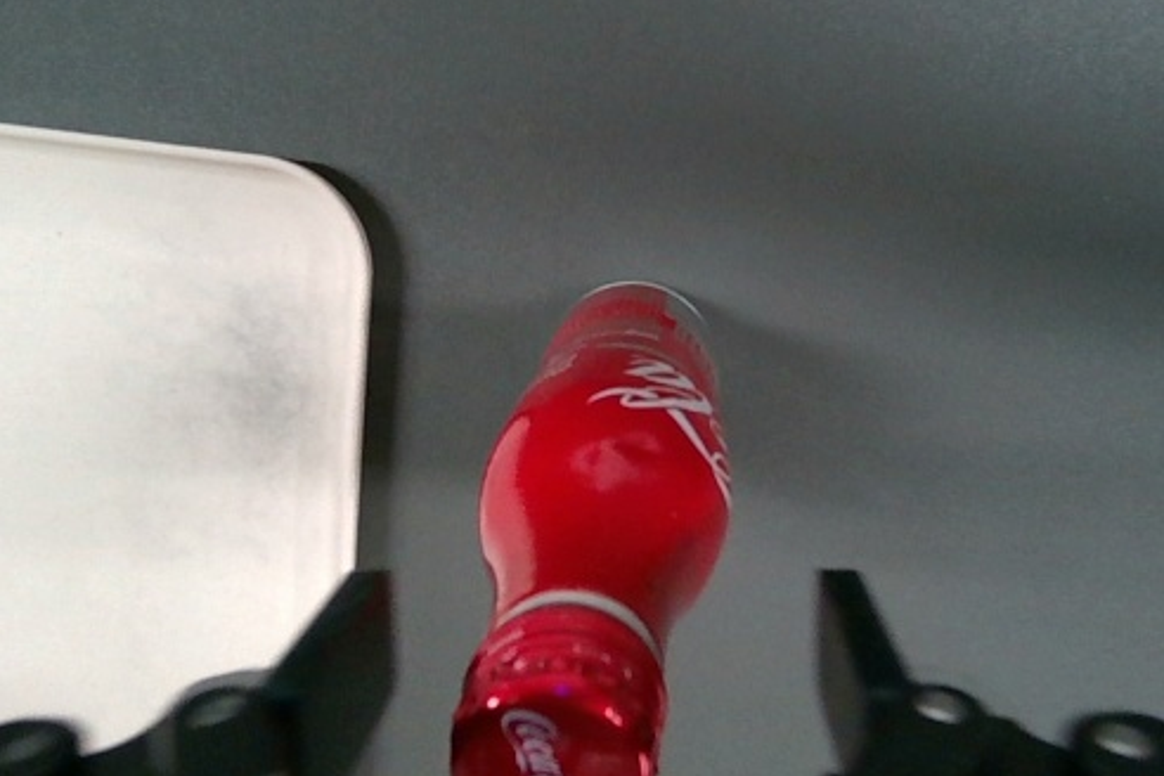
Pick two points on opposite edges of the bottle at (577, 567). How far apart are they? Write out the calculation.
Physical size ≈ 3.9 cm
Edge pixels: (486, 556), (704, 583)
Apparent size = √((704 − 486)² + (583 − 556)²) = 220 px
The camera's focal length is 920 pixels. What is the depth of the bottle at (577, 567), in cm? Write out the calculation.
Depth = focal length × physical size ÷ apparent size = 920 × 3.9 ÷ 220 = 16.3 cm
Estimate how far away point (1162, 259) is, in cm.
28.3
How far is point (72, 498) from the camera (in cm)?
30.4
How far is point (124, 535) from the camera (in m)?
0.307
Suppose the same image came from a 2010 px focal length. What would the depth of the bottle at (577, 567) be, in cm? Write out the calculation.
Depth = focal length × physical size ÷ apparent size = 2010 × 3.9 ÷ 220 = 35.6 cm
